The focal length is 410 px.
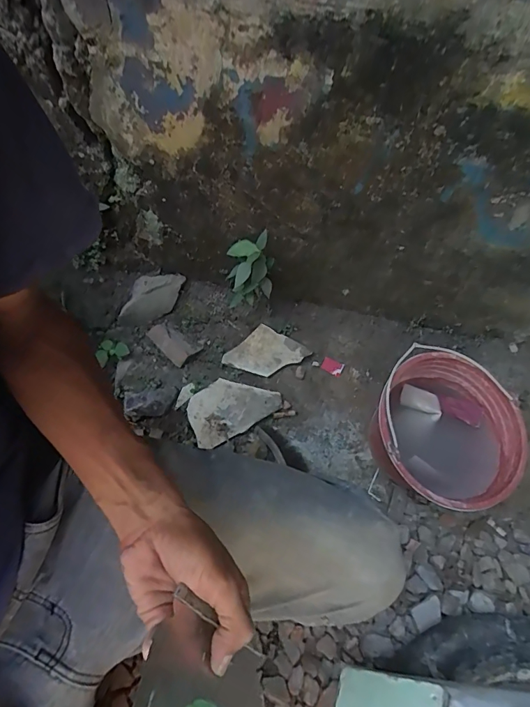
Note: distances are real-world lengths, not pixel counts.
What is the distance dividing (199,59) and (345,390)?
2.000ft

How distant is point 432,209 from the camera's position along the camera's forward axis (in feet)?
2.20

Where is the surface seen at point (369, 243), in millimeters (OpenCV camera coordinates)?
(189, -200, 747)

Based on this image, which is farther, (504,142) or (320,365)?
(320,365)

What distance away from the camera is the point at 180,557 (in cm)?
30.7

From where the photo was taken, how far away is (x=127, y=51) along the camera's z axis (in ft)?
1.79

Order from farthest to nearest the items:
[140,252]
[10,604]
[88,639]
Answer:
[140,252] → [88,639] → [10,604]

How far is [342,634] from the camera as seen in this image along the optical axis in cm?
63.0

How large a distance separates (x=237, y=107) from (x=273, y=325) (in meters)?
0.42

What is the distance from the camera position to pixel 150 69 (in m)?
0.56

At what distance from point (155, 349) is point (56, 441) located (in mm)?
485

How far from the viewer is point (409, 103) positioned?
56.9cm

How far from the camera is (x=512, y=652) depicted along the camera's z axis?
53.5 centimetres

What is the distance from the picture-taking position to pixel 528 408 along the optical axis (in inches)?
33.44

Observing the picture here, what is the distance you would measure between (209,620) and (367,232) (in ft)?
2.07

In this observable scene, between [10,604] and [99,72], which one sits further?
[99,72]

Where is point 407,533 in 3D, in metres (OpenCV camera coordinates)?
(0.251, 0.317, 0.725)

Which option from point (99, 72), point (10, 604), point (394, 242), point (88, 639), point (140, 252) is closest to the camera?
point (10, 604)

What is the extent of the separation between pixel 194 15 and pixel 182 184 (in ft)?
0.80

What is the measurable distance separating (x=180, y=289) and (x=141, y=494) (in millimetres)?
603

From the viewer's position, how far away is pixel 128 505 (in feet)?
1.11

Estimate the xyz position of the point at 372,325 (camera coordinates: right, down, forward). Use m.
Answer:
(0.236, -0.062, 0.901)
